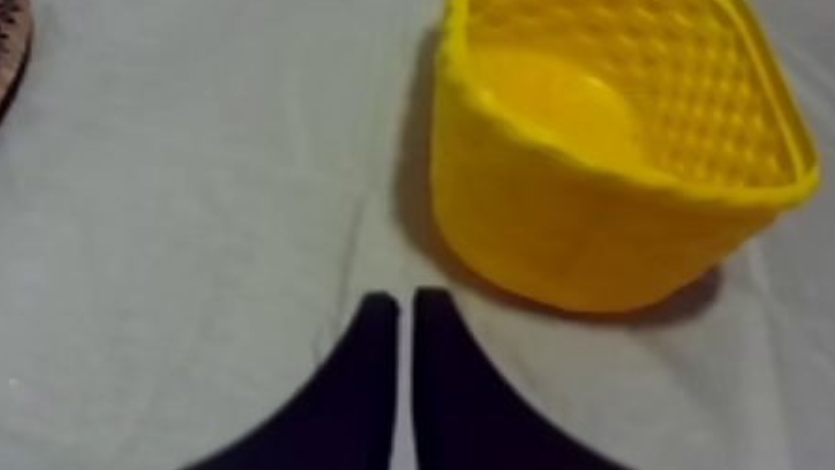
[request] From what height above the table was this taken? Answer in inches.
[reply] 10.5 inches.
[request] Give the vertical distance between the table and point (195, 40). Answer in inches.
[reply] 0.0 inches.
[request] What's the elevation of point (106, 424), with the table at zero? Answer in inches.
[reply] 0.0 inches.
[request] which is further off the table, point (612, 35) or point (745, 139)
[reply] Point (745, 139).
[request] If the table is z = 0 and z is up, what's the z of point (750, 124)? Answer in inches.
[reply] 2.8 inches.
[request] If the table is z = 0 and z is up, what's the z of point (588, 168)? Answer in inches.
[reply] 4.0 inches.
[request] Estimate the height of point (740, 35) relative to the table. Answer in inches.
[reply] 3.6 inches.
